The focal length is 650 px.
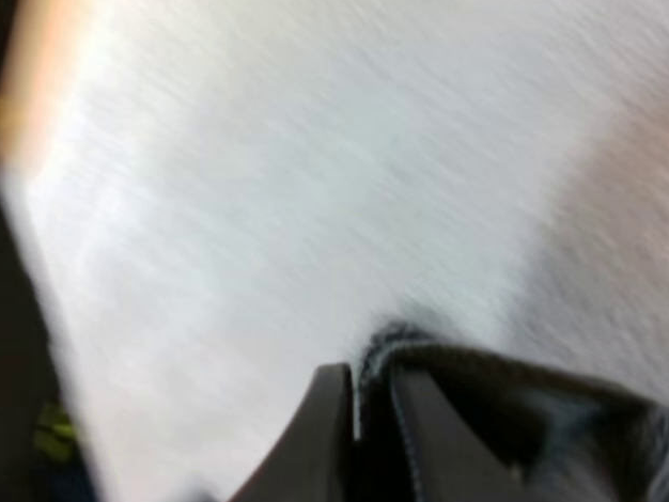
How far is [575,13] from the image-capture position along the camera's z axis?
170 mm

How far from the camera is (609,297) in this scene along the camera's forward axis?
0.575ft

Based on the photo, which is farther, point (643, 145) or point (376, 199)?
point (376, 199)

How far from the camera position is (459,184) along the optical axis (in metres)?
0.21

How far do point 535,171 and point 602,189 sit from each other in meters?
0.02

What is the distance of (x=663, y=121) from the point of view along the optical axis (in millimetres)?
158

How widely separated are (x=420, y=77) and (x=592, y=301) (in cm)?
8.9

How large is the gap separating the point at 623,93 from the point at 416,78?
0.07 metres

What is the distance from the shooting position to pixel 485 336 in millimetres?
210

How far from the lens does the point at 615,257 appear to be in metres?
0.17

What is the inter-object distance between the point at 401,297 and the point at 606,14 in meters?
0.11

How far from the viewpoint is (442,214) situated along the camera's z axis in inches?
8.43

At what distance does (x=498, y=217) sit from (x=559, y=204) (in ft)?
0.07

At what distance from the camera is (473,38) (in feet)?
0.64

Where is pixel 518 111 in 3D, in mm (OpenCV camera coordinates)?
(53, -40, 187)

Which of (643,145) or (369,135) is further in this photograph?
(369,135)

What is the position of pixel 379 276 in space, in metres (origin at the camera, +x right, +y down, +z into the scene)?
(0.017, 0.009, 0.243)

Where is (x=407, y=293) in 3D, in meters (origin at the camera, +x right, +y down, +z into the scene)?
(0.026, 0.015, 0.234)

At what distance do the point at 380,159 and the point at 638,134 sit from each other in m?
0.09

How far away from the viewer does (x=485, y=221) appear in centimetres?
20.2
